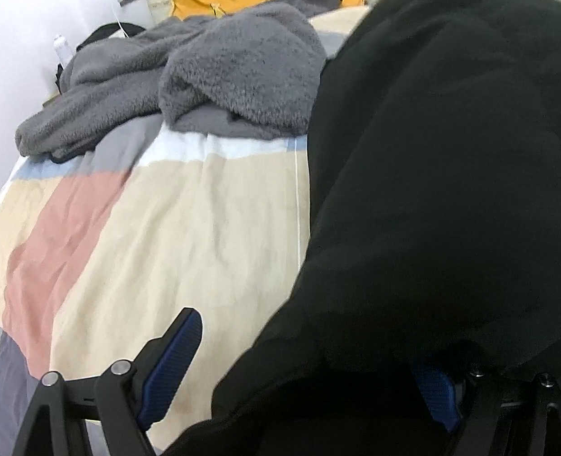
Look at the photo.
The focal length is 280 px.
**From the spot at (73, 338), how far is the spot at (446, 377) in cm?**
19.3 cm

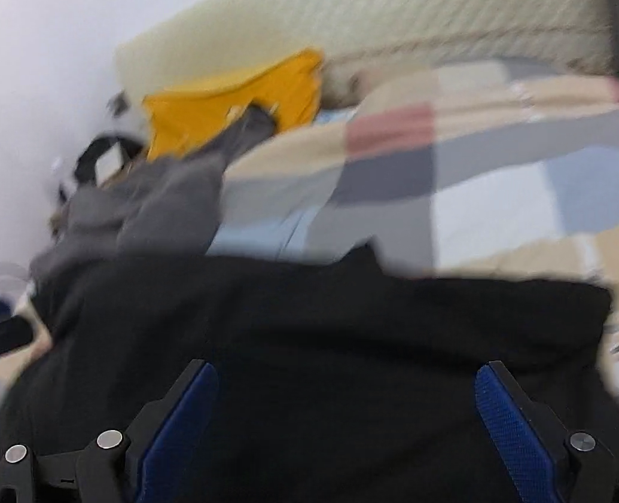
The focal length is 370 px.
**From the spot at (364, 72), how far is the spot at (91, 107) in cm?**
124.7 cm

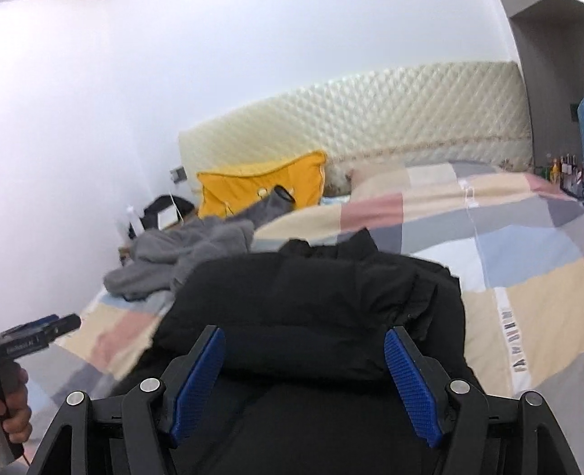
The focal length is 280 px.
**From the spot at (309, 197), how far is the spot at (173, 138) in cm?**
98.6 cm

